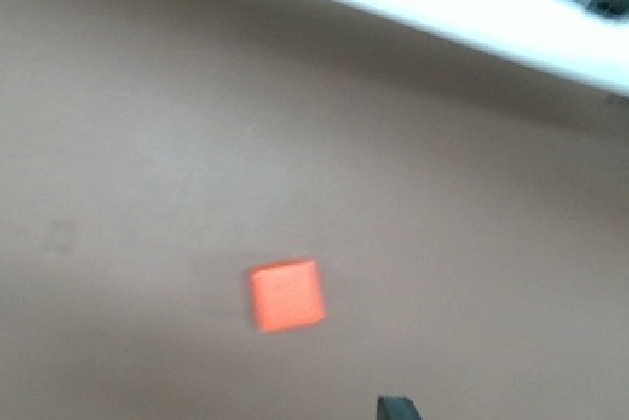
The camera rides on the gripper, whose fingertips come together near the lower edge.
Question: how far to the orange-red cube from the fingertips
Answer: 385 mm

